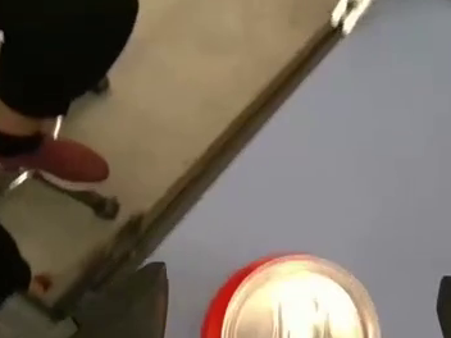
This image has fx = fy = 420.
What forward distance along the gripper's axis separates the fingertips from the can seen at (295, 337)?
Answer: 0.6 inches
is it lined up with the can seen at (295, 337) within 2 inches or not
A. Yes
B. No
Answer: A.
